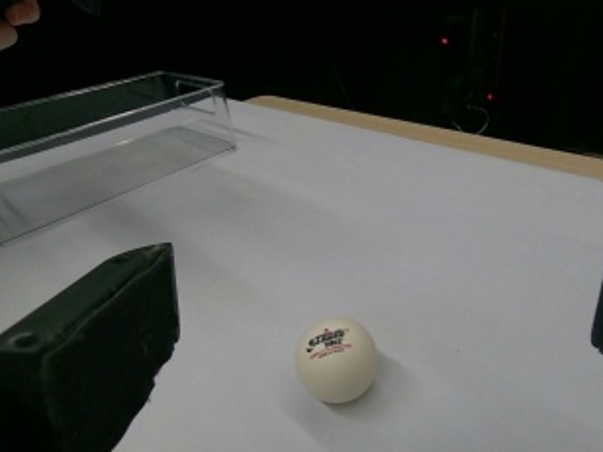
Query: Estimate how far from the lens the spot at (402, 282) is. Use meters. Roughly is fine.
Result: 0.28
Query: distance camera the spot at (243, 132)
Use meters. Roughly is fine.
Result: 0.57
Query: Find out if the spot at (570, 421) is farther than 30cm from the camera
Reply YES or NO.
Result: NO.
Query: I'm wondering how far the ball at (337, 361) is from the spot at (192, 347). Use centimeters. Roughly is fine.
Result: 11
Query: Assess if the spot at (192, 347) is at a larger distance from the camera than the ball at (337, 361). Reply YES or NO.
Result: YES.
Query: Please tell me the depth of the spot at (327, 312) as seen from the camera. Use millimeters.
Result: 267
